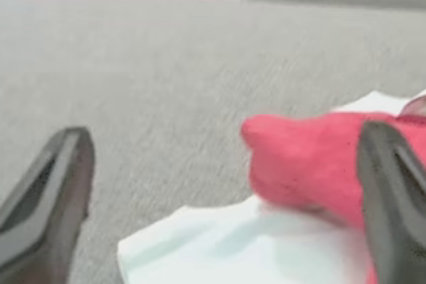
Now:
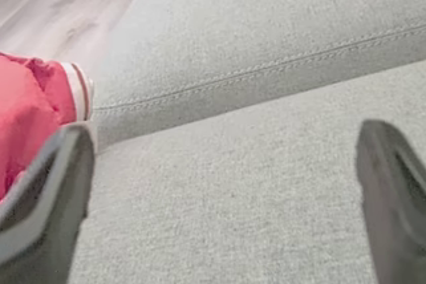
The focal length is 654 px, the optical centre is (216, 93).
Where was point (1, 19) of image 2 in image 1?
out of view
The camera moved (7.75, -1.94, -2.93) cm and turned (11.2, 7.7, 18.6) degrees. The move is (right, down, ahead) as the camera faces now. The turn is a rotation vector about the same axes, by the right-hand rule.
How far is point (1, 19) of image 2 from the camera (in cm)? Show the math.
Match in image 1: out of view, so can't triangulate
Estimated depth ≈ 262.4 cm
